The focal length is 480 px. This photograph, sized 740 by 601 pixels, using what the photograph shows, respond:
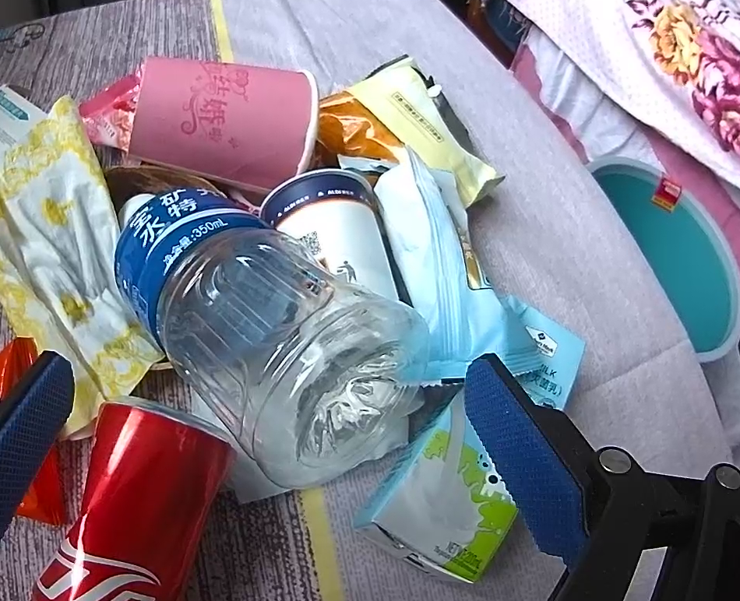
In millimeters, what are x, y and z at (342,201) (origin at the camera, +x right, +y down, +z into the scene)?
(-11, -42, 200)

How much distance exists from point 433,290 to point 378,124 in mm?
134

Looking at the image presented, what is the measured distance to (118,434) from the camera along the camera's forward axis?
13.4cm

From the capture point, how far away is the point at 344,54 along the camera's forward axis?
1.174ft

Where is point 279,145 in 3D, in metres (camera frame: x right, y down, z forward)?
(-0.040, -0.069, 0.203)

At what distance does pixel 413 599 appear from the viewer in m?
0.17

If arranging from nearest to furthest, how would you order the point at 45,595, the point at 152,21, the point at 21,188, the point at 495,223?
the point at 45,595
the point at 21,188
the point at 495,223
the point at 152,21

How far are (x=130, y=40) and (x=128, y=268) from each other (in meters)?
0.30

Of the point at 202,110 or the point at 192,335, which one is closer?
the point at 192,335

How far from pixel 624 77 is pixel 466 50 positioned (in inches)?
11.49

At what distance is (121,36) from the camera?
336 millimetres

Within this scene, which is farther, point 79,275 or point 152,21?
point 152,21

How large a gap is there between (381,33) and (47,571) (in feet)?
1.48

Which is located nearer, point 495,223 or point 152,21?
point 495,223

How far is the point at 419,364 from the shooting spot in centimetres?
15.5

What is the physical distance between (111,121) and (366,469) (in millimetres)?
224

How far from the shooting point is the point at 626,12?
0.49 metres

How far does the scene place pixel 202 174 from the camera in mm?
203

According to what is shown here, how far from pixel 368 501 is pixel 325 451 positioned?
5.0cm

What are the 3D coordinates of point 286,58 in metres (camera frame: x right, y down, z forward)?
(-0.061, -0.191, 0.341)

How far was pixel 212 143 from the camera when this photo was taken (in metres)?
0.20

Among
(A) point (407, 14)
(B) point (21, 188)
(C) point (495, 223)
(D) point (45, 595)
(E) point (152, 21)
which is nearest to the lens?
(D) point (45, 595)

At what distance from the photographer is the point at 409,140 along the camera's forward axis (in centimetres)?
26.2
